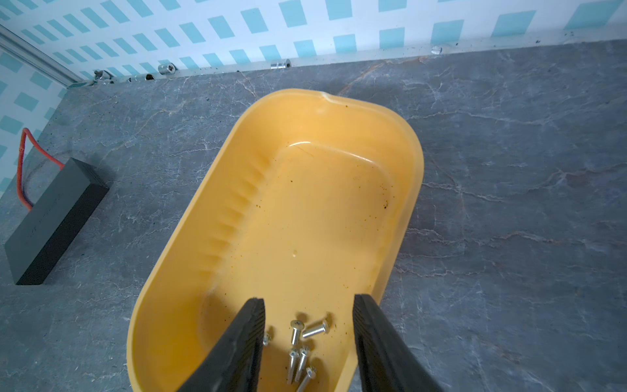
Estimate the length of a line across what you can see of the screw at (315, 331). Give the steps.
Real span ≈ 2.4 cm
Endpoints: (303, 338), (328, 325)
Apparent span = √((328 − 303)² + (338 − 325)²) = 28 px
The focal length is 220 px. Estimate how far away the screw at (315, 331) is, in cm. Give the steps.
Distance from the camera = focal length × real span / apparent span = 220 × 2.4 / 28 = 18.9 cm
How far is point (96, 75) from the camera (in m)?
0.521
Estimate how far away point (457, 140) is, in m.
0.206
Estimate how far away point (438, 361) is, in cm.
15.9
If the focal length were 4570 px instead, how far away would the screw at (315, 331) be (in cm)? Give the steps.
Distance from the camera = focal length × real span / apparent span = 4570 × 2.4 / 28 = 391.7 cm
